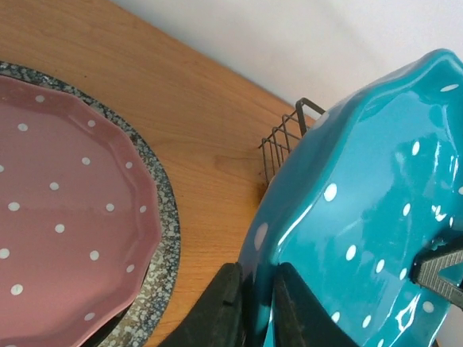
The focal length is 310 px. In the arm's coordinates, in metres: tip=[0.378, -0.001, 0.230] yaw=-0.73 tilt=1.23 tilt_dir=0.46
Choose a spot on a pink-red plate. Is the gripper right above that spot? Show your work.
Pink-red plate: pixel (80, 222)
Going straight down, the gripper lands at: (60, 338)
Error right in the image ~ -0.011 m (measured parallel to the ground, though from here the point appears right of the landing spot)
Error up in the image ~ 0.079 m
Image right, in the arm's axes = (cos(yaw), sin(yaw)) = (cos(-0.73), sin(-0.73)) = (0.745, -0.667)
Image up, in the arm's axes = (-sin(yaw), cos(yaw)) = (0.667, 0.745)
Move = error right * image right + error up * image up = -0.011 * (0.745, -0.667) + 0.079 * (0.667, 0.745) = (0.044, 0.066) m
New position = tip + move = (0.378, -0.001) + (0.044, 0.066) = (0.422, 0.065) m
Length of the move = sqrt(0.044**2 + 0.066**2) = 0.079 m
Lined up (within 0.02 m)? 0.079 >= 0.02, so no
